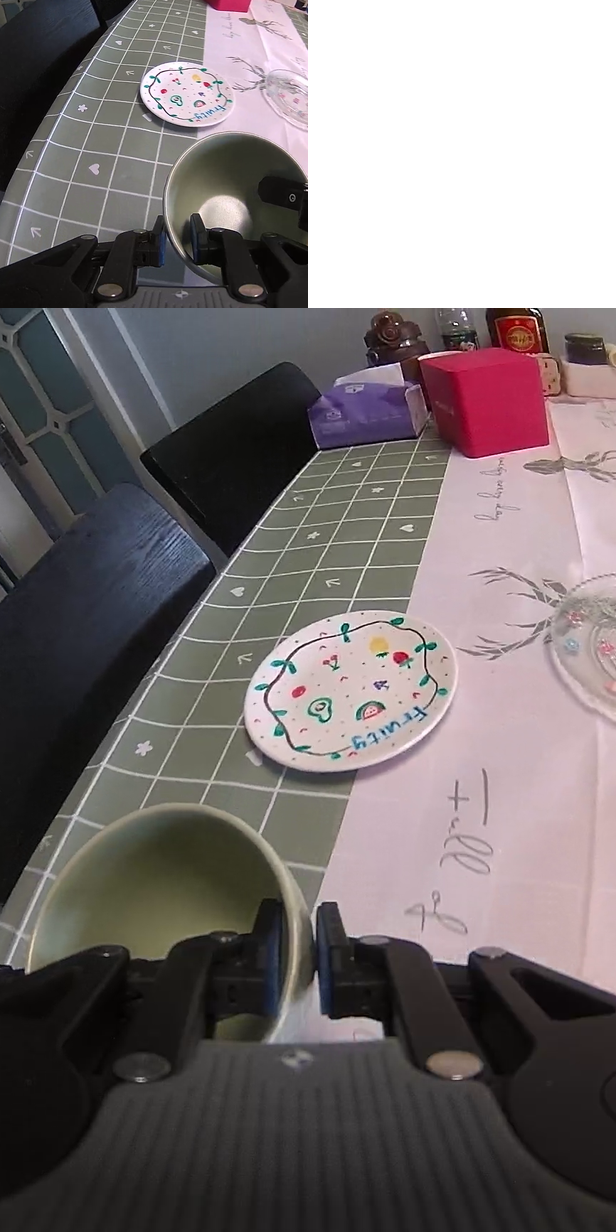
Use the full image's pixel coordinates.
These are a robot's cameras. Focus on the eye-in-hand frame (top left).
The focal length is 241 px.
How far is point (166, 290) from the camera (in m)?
0.061
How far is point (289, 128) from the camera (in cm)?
36.6
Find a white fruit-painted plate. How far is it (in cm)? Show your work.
Location: (186, 93)
Opposite edges: (140, 85), (234, 104)
Apparent size = sqrt((234 - 140)^2 + (104 - 85)^2) = 96 px
Actual size ≈ 14.8 cm
Distance = focal length * actual size / apparent size = 241 * 14.8 / 96 = 37.2 cm
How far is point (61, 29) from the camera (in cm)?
36.2
